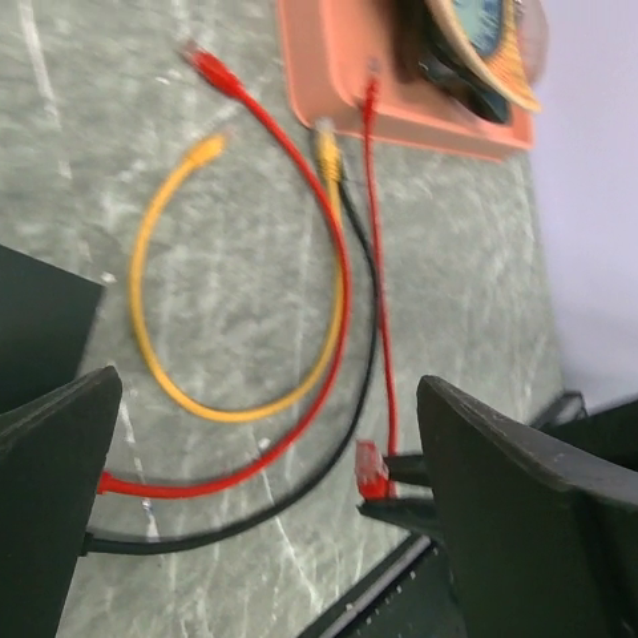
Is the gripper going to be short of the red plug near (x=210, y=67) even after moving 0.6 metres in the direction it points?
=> No
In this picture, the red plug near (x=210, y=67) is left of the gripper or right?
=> left
